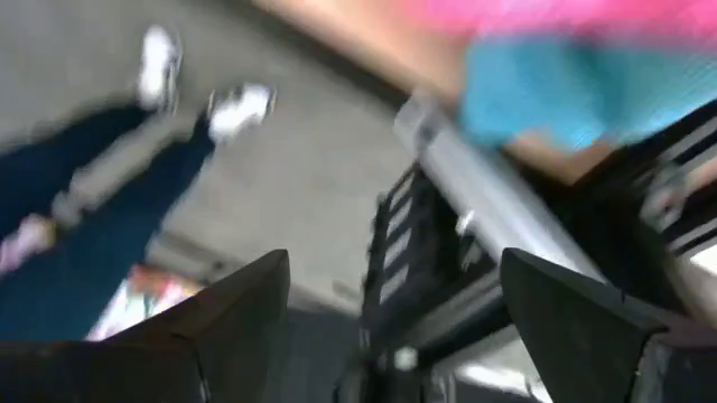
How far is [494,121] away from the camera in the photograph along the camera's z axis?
0.178 meters

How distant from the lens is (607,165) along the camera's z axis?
19.3 cm

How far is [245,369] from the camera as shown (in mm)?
76

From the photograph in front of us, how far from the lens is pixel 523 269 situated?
93 millimetres

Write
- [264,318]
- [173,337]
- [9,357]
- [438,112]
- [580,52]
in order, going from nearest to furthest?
[9,357]
[173,337]
[264,318]
[580,52]
[438,112]

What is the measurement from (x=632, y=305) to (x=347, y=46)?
151 millimetres

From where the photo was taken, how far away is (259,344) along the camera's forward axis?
83 millimetres

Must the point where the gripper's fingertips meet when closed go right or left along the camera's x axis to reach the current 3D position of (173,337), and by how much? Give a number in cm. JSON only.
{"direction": "left", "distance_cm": 4.1}

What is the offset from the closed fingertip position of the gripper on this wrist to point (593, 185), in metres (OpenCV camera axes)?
(0.112, -0.028, 0.083)

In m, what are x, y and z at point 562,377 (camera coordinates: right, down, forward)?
(0.043, 0.038, 0.078)

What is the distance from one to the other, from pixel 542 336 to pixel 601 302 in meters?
0.020

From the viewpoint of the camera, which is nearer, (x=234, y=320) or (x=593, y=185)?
(x=234, y=320)

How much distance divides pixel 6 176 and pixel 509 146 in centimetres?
79.5

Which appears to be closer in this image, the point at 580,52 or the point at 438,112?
the point at 580,52

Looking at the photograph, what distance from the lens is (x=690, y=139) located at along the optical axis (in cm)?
16.3

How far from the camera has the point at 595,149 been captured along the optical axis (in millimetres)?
190

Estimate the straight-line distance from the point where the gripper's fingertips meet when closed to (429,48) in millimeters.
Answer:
110

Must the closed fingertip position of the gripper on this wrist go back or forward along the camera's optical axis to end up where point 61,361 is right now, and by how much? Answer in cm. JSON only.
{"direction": "back", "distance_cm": 7.4}

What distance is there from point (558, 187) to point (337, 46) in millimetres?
146

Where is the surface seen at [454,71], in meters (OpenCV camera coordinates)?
(0.044, -0.063, 0.174)

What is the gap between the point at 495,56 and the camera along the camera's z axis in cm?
15.8

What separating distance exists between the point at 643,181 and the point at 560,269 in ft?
0.416

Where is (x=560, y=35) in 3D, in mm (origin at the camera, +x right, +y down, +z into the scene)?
(82, -69, 149)

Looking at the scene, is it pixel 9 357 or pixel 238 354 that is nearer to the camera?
pixel 9 357

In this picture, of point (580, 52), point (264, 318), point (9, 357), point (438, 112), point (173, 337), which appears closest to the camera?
point (9, 357)

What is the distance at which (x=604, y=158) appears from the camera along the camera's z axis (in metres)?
0.193

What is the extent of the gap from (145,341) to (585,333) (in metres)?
0.079
